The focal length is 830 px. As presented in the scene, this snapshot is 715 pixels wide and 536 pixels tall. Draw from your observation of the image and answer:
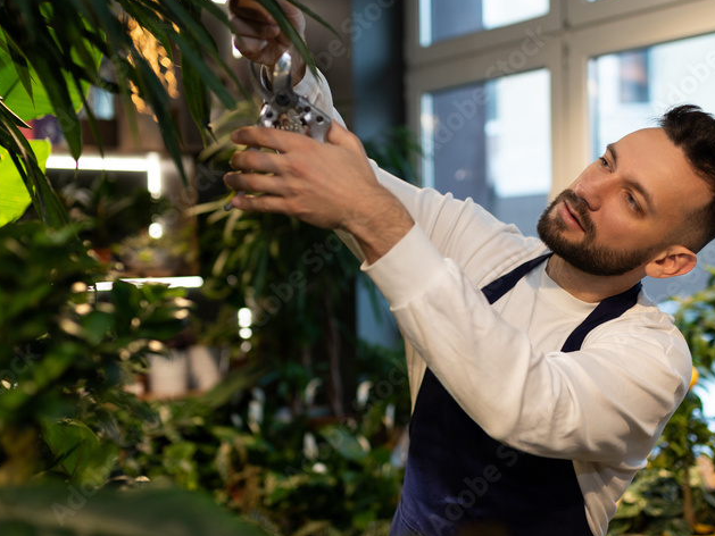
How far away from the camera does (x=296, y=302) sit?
3.53 m

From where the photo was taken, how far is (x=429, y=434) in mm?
1378

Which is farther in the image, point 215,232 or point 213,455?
point 215,232

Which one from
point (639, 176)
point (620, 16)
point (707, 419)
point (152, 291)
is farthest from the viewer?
point (620, 16)

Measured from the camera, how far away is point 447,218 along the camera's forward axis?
1.52 meters

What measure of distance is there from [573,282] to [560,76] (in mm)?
2081

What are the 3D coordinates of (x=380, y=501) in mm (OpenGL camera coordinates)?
(78, -787, -2786)

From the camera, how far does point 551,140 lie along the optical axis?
3285 mm

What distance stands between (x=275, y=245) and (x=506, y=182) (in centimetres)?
105

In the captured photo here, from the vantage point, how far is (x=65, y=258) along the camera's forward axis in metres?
0.51

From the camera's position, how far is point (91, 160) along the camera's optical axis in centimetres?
394

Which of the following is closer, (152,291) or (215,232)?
(152,291)

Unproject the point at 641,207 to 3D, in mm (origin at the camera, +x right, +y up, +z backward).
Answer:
(442, 95, -1265)

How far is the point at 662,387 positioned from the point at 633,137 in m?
0.43

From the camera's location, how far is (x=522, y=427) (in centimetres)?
96

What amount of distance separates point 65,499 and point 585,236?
100 centimetres

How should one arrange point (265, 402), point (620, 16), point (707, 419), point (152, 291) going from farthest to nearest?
point (265, 402) > point (620, 16) > point (707, 419) > point (152, 291)

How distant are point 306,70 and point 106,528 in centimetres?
94

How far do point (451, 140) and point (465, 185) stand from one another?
23 cm

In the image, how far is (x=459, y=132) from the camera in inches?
151

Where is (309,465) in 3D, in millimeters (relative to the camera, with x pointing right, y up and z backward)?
(-168, -701, -2954)

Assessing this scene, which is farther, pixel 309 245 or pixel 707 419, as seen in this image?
pixel 309 245

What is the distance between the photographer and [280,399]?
370cm
